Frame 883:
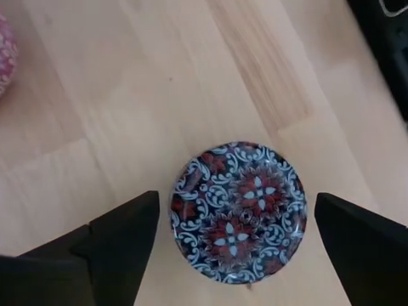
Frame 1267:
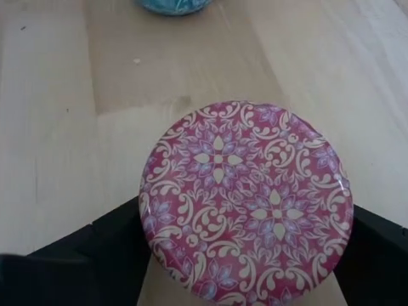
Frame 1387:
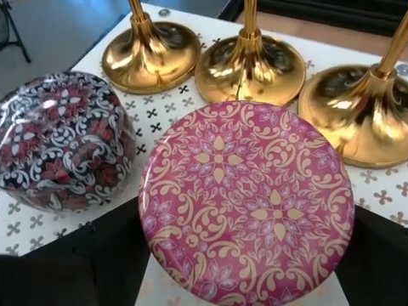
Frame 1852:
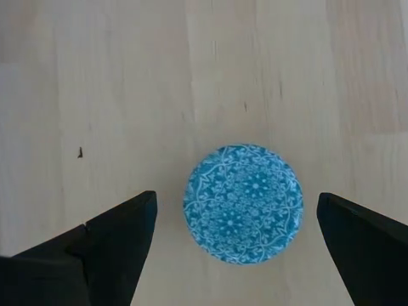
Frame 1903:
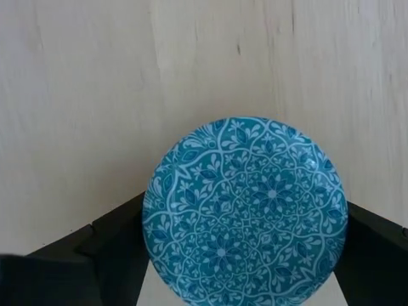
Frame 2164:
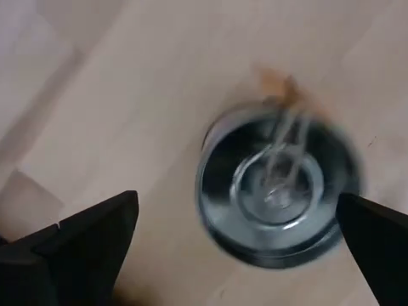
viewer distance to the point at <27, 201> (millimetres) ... 222
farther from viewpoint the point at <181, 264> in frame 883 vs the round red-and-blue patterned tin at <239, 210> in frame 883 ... point at <181, 264> in frame 883
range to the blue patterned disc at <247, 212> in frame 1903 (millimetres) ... 81
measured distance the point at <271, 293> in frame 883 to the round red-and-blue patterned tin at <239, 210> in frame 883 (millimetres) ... 75
